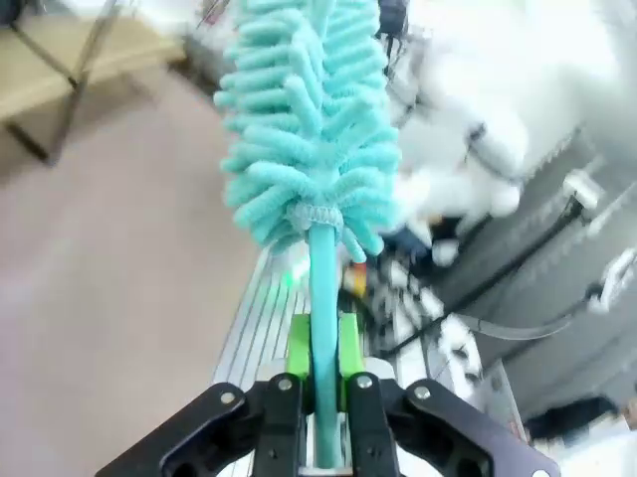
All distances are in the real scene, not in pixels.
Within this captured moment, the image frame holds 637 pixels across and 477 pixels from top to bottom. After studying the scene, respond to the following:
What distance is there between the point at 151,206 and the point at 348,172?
58.3cm

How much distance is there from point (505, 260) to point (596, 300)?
7.201ft

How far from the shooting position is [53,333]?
35.8 centimetres

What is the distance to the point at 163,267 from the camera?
0.56m

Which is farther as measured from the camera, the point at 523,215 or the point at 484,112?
the point at 523,215

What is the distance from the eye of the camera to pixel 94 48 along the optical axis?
0.38 m

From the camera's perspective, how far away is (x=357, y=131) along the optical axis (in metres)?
0.13

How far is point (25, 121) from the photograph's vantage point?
0.48m

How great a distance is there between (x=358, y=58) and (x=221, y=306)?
1.755ft

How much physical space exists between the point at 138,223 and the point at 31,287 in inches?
9.38

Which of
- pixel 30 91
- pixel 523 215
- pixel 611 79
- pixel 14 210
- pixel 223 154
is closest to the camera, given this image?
pixel 30 91

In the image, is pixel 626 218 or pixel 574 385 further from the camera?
pixel 626 218

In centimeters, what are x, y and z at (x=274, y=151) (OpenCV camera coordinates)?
(-1.6, -3.4, 12.8)

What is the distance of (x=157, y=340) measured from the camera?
474mm

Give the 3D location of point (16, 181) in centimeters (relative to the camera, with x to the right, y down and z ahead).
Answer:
(-47.3, -9.8, 41.7)

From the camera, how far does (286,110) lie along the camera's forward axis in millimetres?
132

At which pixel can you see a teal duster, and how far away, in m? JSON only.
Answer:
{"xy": [310, 119], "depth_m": 0.128}

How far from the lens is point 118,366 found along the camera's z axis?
40.5cm
